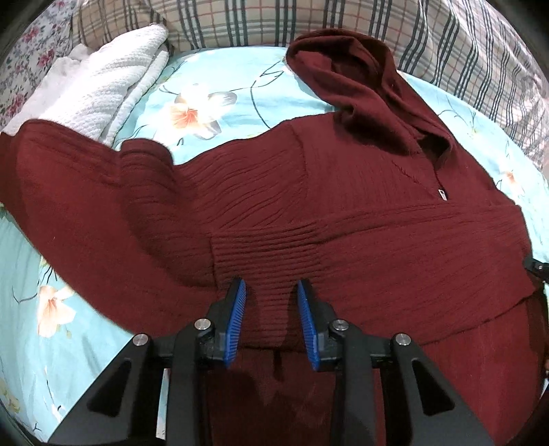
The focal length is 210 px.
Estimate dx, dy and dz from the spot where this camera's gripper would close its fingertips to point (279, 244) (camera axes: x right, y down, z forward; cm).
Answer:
(0.6, -2.6, 0.4)

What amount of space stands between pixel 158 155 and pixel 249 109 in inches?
4.95

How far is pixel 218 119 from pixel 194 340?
0.702 ft

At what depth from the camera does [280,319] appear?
0.121m

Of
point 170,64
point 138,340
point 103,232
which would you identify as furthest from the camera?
point 170,64

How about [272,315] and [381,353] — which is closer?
[381,353]

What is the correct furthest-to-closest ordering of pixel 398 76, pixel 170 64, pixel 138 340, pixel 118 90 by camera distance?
pixel 170 64, pixel 398 76, pixel 118 90, pixel 138 340

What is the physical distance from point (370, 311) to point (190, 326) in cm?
10.8

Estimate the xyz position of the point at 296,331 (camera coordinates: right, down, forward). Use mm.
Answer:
(16, 61, 118)

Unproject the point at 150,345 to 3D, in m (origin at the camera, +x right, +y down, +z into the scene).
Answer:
(-0.048, 0.045, 0.066)

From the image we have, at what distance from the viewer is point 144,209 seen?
125 mm

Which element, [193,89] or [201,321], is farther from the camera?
[193,89]

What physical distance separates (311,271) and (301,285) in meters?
0.017

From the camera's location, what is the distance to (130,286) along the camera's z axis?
0.116 meters

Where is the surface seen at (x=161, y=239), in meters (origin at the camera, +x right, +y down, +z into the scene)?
(-0.071, 0.006, 0.126)

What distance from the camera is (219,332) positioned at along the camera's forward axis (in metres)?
0.076

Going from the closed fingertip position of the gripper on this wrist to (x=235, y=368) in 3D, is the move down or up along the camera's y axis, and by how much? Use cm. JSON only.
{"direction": "down", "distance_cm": 4.6}

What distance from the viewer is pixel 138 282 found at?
4.67 inches

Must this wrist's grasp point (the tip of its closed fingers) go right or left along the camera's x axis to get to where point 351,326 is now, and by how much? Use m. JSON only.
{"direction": "right", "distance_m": 0.033}

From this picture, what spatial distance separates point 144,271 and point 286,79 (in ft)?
0.927

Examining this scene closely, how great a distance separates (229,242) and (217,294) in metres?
0.034

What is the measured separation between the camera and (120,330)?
0.107 metres

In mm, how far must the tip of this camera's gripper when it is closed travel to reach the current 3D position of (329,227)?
55

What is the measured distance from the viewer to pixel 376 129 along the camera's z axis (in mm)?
184

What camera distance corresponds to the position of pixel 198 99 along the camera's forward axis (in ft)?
0.691

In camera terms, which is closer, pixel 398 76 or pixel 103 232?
pixel 103 232

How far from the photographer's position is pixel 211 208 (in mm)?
148
